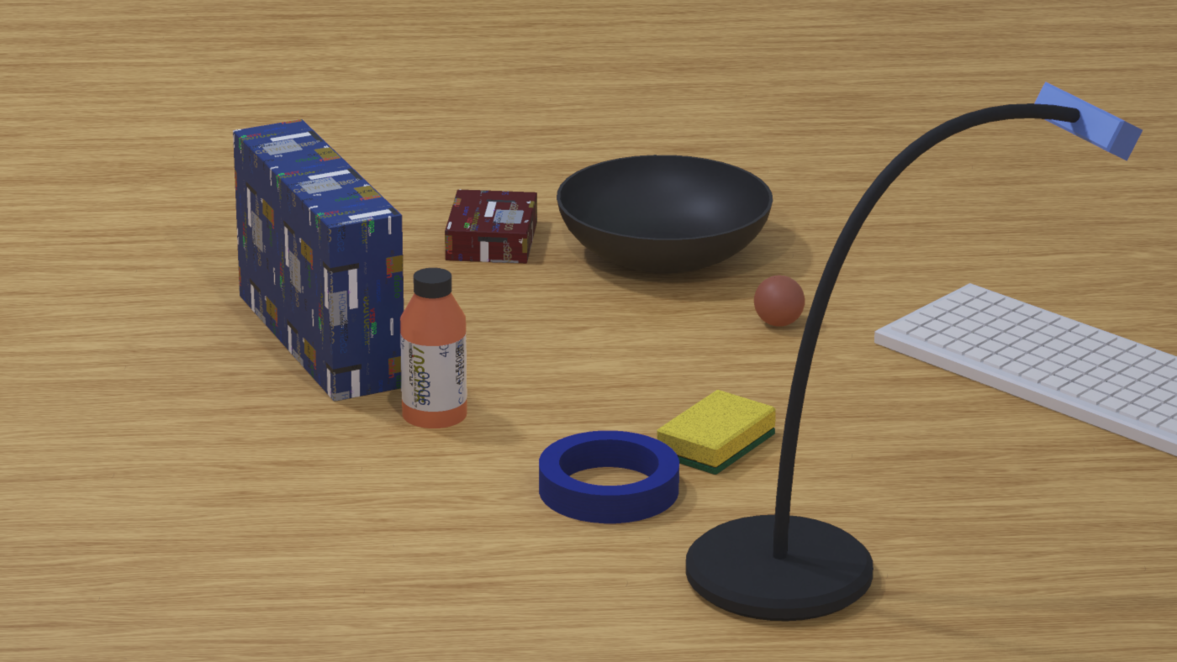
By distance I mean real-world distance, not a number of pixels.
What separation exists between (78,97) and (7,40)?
180 mm

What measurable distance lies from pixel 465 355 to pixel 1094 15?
3.657 feet

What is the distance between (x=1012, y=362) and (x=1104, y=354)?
78 millimetres

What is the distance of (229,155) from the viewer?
329.4 cm

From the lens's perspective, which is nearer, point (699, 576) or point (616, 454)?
point (699, 576)

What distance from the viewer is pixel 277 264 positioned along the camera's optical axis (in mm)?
2900

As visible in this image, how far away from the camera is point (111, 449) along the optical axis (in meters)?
2.755

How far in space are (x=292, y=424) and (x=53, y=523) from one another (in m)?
0.235

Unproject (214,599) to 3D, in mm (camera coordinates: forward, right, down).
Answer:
(2544, -269, 193)

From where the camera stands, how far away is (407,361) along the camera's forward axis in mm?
2776

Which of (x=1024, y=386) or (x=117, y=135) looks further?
(x=117, y=135)

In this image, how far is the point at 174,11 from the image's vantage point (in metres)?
3.644

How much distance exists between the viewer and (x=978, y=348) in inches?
113.74

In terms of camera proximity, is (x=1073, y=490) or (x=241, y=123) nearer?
(x=1073, y=490)

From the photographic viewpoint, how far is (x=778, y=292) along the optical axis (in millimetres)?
2939

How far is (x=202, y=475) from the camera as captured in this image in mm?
2717

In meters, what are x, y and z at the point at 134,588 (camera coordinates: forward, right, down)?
(2.558, -0.329, 0.186)
